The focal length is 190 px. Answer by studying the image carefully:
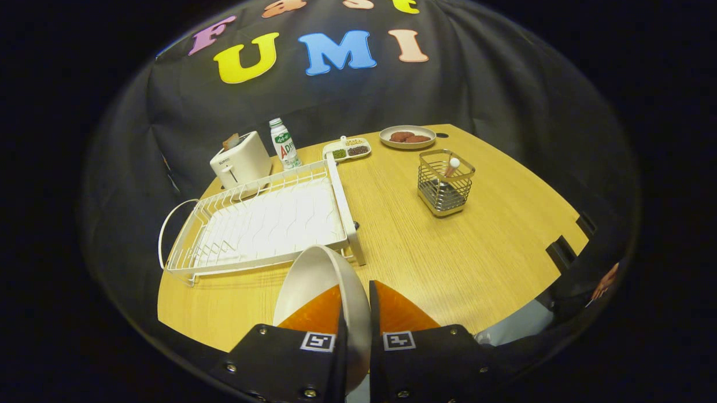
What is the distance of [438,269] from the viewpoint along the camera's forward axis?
0.776ft

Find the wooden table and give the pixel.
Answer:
(450, 254)

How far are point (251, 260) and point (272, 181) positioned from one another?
23.9 cm

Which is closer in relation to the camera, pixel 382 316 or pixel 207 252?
pixel 382 316

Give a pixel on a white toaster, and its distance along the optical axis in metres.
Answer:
(241, 162), 0.414 metres

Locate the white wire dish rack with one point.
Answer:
(266,225)

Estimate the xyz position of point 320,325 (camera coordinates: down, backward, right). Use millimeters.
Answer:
(73, -76, -20)

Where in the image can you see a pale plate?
(311, 277)

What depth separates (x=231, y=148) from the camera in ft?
1.408

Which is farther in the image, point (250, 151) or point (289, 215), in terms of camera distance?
point (250, 151)

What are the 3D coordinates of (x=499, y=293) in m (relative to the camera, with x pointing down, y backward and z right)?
(0.142, -0.175, 0.194)

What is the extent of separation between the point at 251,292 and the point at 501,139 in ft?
4.026

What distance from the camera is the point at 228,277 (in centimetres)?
26.9

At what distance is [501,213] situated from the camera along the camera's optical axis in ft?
0.964

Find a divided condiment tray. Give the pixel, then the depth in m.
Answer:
(347,148), 0.636 m

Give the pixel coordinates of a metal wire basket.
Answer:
(446,182)

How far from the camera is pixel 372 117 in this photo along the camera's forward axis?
2.805ft

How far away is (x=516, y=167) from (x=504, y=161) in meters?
0.054

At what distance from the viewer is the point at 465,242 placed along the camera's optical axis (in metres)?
0.264

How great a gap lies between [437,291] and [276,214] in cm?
36.1

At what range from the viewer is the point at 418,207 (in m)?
0.356

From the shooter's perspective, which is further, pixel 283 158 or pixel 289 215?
pixel 283 158

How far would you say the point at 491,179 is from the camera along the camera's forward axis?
0.392m
